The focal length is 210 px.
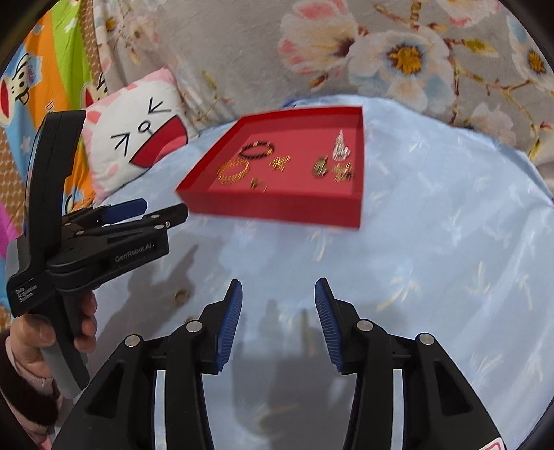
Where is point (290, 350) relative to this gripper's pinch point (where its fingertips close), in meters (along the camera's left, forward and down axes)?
(-0.008, 0.019, 0.054)

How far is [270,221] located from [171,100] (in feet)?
1.789

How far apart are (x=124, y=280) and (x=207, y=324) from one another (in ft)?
0.775

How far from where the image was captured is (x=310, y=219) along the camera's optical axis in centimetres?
23.1

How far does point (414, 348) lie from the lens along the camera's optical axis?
0.062 meters

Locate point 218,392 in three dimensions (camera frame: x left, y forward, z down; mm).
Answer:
(47, 128, 125)

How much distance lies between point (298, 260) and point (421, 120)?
1.147ft

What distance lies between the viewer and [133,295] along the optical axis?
0.694 ft

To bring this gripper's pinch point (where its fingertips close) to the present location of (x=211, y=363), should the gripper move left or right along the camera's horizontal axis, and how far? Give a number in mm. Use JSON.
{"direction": "left", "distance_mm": 24}

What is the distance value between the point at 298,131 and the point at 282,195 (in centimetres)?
24.1

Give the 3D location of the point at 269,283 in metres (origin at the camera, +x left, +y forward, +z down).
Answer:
(0.008, 0.196, 0.047)

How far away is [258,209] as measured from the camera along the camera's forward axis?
24.6 cm

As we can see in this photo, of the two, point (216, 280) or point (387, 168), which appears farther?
point (387, 168)

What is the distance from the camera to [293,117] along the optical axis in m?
0.372

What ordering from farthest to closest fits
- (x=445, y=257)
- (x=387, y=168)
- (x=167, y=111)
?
(x=167, y=111) > (x=387, y=168) > (x=445, y=257)

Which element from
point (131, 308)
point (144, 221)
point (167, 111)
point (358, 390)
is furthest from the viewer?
point (167, 111)

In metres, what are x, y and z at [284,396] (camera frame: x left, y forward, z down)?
(-0.004, 0.121, 0.117)

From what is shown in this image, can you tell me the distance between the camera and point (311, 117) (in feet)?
1.186

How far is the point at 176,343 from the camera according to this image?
0.211 feet

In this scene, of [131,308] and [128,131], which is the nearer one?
[131,308]

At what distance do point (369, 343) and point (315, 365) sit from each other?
0.091m

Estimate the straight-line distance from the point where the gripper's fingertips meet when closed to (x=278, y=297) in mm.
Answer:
59

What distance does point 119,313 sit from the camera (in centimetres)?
19.5

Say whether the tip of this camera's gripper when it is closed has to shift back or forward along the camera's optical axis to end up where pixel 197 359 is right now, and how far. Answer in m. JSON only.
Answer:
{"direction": "back", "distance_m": 0.067}

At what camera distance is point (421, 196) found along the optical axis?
8.89 inches

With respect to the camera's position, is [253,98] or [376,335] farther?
[253,98]

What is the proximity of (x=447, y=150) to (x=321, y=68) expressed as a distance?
292mm
